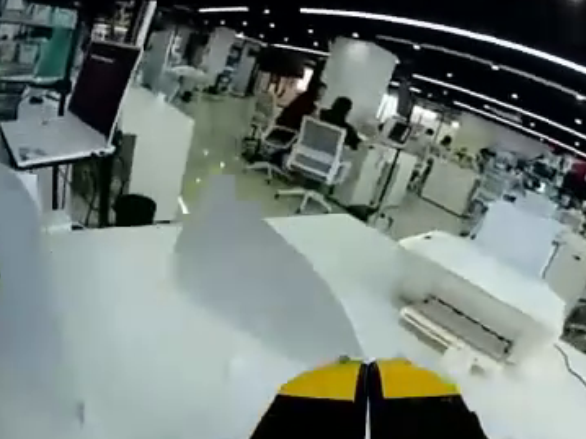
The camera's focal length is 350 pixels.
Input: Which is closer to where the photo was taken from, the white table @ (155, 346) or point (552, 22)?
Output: white table @ (155, 346)
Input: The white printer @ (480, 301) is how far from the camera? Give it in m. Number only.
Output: 0.64
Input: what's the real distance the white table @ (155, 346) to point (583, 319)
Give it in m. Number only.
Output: 3.70
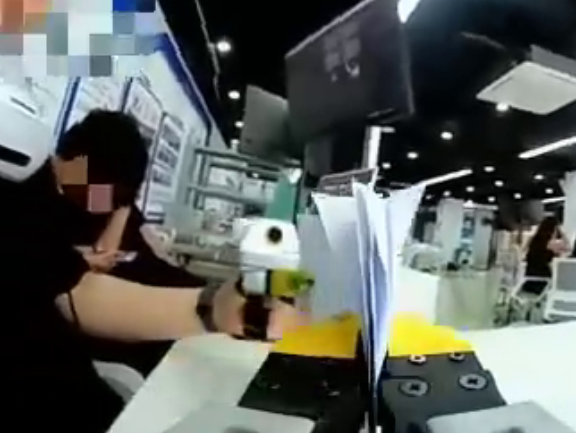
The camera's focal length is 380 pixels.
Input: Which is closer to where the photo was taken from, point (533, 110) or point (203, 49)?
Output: point (533, 110)
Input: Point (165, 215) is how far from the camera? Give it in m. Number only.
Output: 4.45
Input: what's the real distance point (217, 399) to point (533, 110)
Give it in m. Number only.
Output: 4.12
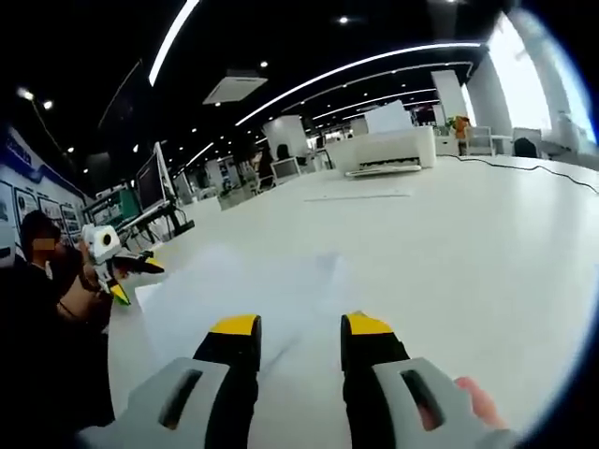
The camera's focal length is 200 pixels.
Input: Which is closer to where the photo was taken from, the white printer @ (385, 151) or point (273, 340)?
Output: point (273, 340)
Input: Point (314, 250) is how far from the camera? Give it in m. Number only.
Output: 0.28
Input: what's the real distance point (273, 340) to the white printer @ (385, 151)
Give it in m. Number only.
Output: 0.71
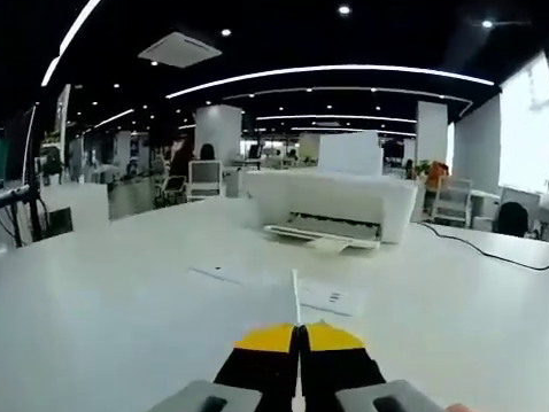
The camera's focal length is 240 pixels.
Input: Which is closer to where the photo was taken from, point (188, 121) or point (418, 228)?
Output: point (418, 228)
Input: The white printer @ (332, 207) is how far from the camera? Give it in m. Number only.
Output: 0.59
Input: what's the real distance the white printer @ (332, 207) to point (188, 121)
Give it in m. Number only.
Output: 6.20
